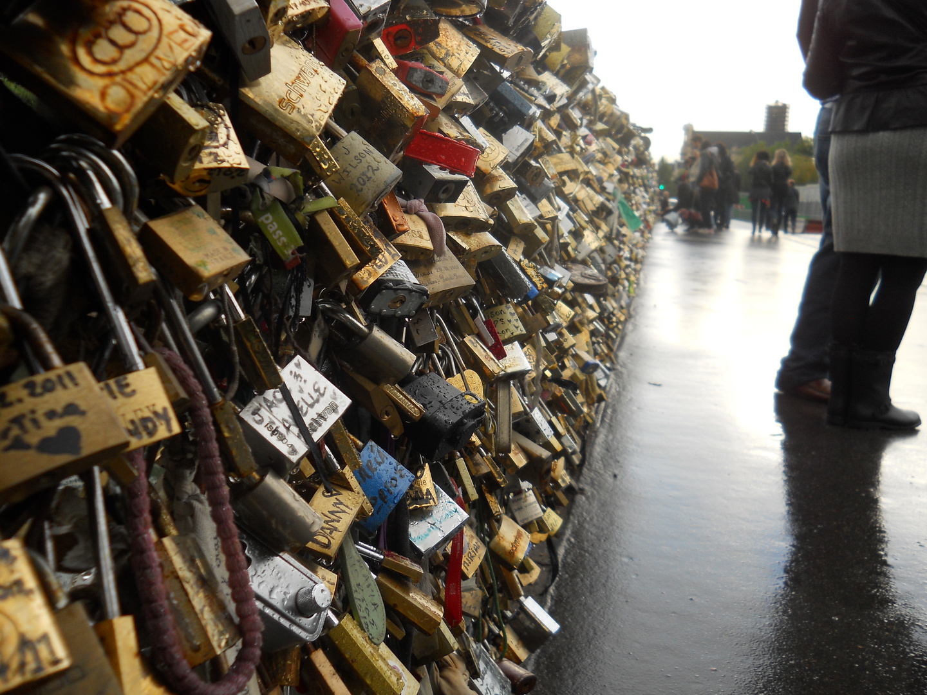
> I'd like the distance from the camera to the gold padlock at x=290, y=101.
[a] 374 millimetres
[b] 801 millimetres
a
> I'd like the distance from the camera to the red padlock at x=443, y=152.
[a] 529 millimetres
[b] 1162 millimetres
a
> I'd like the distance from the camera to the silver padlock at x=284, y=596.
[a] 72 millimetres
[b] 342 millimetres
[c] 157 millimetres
b
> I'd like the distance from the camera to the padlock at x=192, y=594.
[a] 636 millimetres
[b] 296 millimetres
b
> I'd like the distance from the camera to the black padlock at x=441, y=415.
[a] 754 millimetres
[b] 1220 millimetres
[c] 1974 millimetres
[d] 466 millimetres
d
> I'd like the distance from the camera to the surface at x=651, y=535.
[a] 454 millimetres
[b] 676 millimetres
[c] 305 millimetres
b
